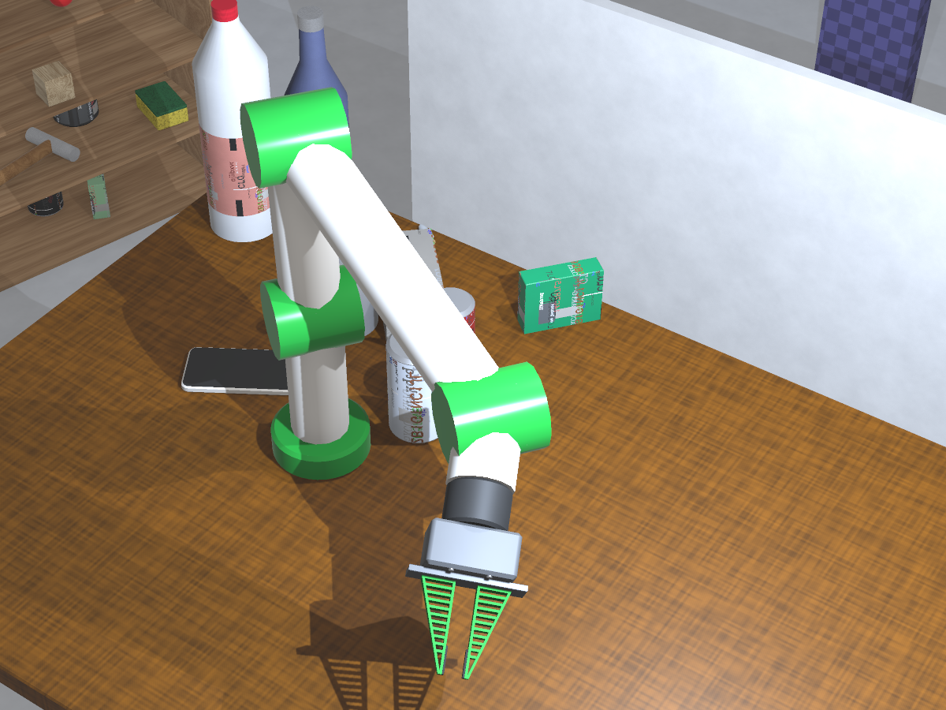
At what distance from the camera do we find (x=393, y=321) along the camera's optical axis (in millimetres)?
1654

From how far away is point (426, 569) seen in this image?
1.573m

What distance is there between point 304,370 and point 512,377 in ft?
1.007

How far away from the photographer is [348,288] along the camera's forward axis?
5.948ft

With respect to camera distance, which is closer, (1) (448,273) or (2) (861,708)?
(2) (861,708)

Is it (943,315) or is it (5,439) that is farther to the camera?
(943,315)

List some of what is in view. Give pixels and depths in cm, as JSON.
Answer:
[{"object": "box", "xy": [560, 295], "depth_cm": 208.6}, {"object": "bottle", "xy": [219, 100], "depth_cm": 210.0}]

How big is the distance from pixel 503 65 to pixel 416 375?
769mm

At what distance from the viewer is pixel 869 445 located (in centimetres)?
197.5

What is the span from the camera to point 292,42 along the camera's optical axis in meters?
3.830

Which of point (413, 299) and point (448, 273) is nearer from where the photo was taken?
point (413, 299)

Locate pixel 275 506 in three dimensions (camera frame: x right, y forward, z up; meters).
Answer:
(-0.208, 1.903, -0.159)

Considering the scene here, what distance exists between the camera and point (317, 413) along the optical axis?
189.3 centimetres

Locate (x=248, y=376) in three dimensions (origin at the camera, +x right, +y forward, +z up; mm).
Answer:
(-253, 2041, -24)

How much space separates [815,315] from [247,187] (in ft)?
2.632

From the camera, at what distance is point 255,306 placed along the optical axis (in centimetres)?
214.6

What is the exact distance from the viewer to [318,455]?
75.19 inches

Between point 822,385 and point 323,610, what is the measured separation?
39.04 inches
